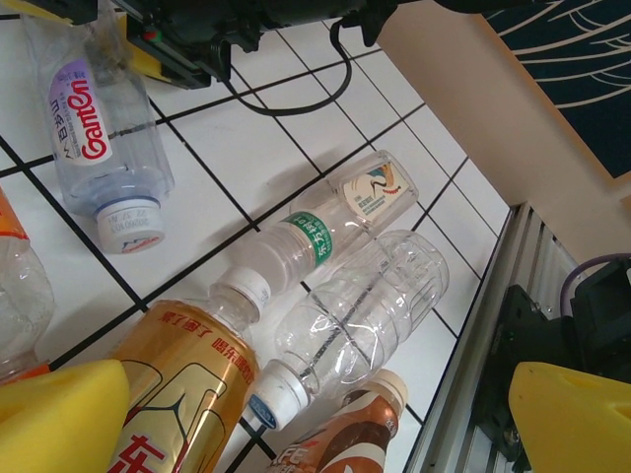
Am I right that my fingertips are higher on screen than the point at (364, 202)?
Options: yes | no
no
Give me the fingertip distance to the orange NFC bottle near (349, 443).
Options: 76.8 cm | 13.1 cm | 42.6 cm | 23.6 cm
13.1 cm
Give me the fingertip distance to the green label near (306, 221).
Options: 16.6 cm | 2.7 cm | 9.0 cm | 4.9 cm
16.6 cm
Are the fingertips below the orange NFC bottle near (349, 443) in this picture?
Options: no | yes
no
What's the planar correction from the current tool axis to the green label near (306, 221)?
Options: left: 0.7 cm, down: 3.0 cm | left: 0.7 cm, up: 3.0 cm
left: 0.7 cm, down: 3.0 cm
